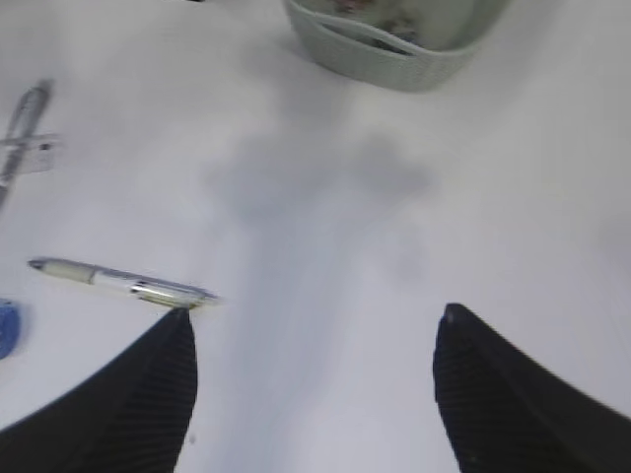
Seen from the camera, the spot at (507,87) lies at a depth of 383mm.
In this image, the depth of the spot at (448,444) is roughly 339mm.
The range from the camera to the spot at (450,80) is 387mm.
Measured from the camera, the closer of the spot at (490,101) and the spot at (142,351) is the spot at (142,351).
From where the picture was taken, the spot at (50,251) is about 379mm away.
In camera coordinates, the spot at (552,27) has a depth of 390mm.
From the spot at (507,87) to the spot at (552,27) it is 64mm.
